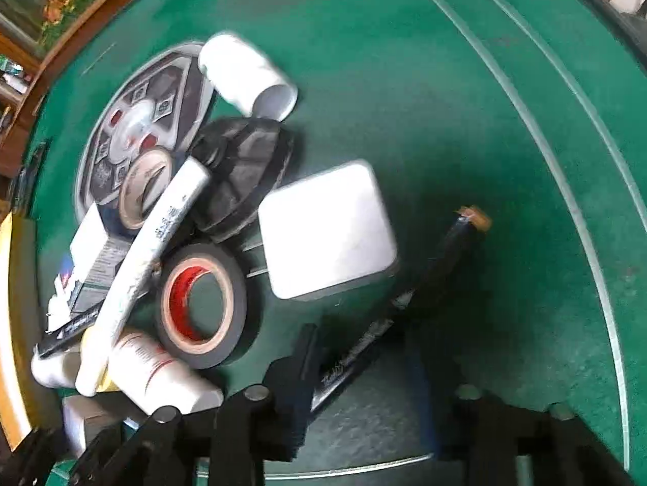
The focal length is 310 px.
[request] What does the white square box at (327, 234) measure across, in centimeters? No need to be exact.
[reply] 6 cm
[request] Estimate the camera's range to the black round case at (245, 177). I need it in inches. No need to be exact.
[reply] 6 in
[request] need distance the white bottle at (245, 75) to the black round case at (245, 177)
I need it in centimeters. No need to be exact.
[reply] 6 cm
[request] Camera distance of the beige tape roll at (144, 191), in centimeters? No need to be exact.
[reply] 18 cm
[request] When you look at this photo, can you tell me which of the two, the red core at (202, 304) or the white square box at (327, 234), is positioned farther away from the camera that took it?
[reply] The red core
